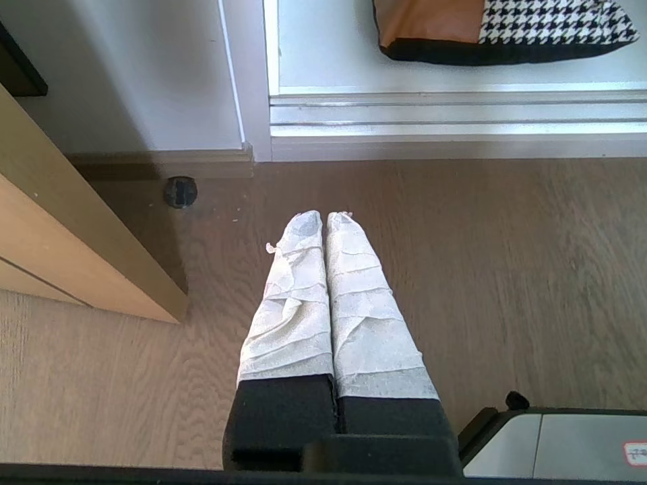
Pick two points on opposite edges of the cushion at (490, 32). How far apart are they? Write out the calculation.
Actual size ~ 40.5 cm
Edges: (378, 32), (637, 32)
Size in the image = 637 - 378 = 259 px
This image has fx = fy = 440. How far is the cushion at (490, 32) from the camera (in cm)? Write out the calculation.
Distance = focal length * actual size / size in the image = 440 * 40.5 / 259 = 68.8 cm
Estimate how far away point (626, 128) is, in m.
0.773
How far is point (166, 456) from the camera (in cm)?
66.5
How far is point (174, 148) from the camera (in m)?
0.758
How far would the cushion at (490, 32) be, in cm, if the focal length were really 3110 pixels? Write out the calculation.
Distance = focal length * actual size / size in the image = 3110 * 40.5 / 259 = 486.3 cm
